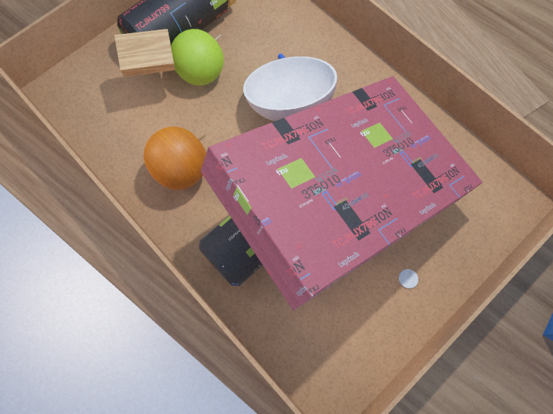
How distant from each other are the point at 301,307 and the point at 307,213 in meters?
0.156

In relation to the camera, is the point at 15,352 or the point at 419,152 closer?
the point at 419,152

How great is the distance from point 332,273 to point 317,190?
8.1 cm

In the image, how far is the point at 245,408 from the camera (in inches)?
50.20

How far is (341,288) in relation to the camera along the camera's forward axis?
531mm

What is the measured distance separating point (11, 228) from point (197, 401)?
0.798 m

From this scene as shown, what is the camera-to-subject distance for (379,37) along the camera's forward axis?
0.610m

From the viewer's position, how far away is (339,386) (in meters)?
0.497

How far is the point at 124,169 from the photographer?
0.582 metres

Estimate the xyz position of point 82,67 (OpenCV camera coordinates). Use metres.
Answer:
(-0.267, -0.193, 0.633)

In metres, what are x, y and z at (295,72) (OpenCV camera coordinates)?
(0.025, -0.180, 0.612)

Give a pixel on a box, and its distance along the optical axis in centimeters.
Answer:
(336, 184), 43.8 centimeters

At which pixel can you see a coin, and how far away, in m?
[408, 279], 0.532 m

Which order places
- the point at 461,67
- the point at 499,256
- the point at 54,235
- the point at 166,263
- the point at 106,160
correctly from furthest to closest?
the point at 54,235, the point at 461,67, the point at 106,160, the point at 499,256, the point at 166,263

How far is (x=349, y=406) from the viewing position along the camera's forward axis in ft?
1.608

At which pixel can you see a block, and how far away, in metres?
[144, 52], 0.546 metres

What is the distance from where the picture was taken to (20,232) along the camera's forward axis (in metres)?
1.447

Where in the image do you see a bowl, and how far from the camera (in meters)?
[289, 86], 0.616 meters

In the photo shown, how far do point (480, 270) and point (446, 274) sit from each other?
0.041 meters

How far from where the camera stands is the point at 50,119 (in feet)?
1.992

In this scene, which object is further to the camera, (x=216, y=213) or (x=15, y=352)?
(x=15, y=352)
